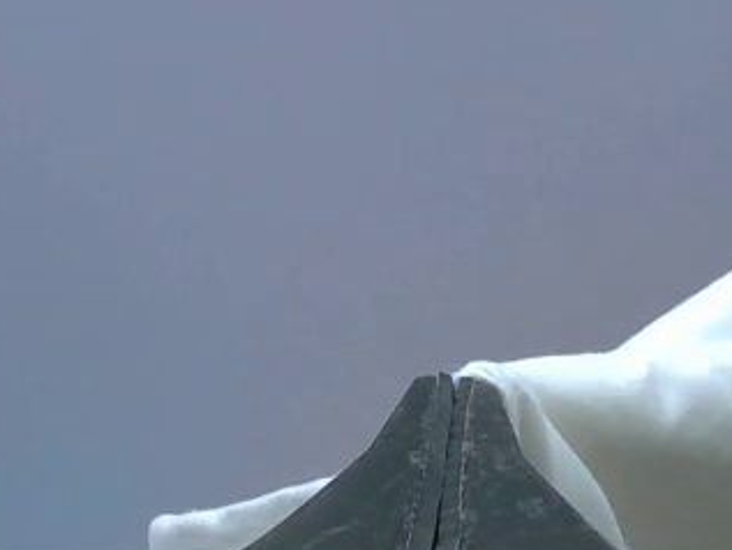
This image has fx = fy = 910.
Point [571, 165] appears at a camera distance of 805 mm.
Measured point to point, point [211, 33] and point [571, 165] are 328 mm apart.
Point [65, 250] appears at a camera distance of 724 mm.
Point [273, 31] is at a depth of 703 mm.
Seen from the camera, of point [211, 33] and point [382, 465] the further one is point [211, 33].
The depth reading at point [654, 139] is 819 mm.
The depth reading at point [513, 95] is 770 mm.
